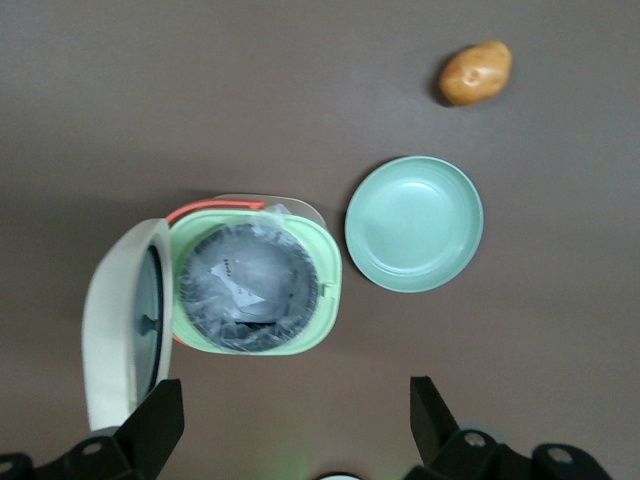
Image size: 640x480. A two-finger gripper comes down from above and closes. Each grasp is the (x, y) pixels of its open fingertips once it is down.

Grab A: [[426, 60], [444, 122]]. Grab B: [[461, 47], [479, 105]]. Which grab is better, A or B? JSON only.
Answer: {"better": "B", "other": "slips"}

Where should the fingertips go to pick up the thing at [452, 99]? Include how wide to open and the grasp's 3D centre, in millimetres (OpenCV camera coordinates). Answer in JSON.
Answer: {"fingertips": [[464, 42], [480, 108]], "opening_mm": 86, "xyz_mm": [194, -215, 501]}

